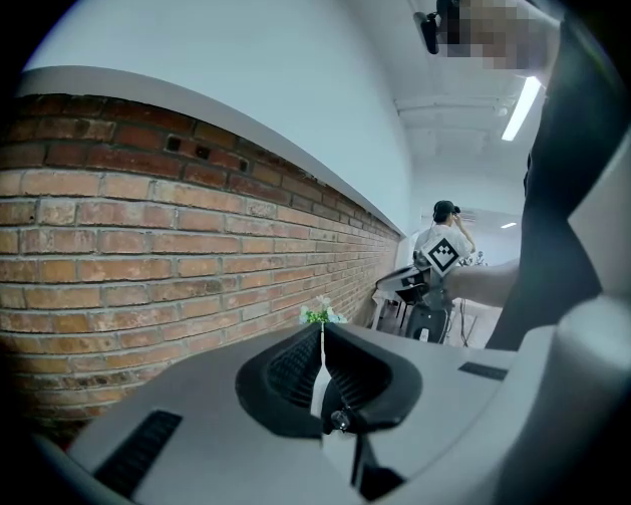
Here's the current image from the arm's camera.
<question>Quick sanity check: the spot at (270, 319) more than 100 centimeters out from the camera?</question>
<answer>No.</answer>
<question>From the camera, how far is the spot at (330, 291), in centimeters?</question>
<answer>About 89.5 centimeters.</answer>
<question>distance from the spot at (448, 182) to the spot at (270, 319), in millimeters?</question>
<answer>It's about 3609 millimeters.</answer>
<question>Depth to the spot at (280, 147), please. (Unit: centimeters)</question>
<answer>36.1 centimeters.</answer>
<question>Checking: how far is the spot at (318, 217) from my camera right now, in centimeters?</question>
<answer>Its depth is about 69.3 centimeters.</answer>
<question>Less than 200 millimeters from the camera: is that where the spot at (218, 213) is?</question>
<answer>No.</answer>
